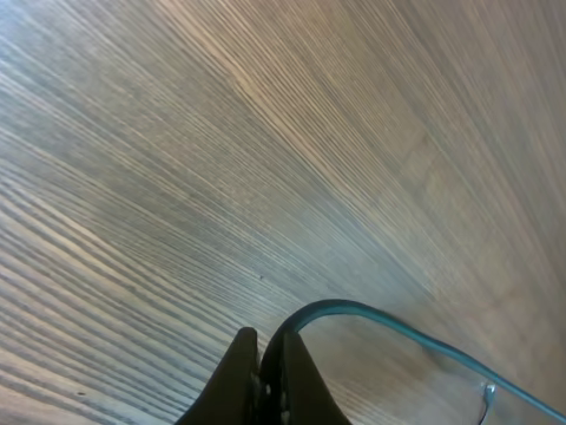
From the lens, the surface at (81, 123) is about 20.4 centimeters away.
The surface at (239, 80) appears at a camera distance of 24.4 centimeters.
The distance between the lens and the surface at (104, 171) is 21.5 centimeters.
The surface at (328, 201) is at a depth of 30.3 centimeters.
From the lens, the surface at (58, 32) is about 18.9 centimeters away.
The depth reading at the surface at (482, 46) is 35.3 centimeters.
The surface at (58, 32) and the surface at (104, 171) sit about 7.4 centimeters from each other.
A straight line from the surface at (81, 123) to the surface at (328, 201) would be 18.0 centimeters long.
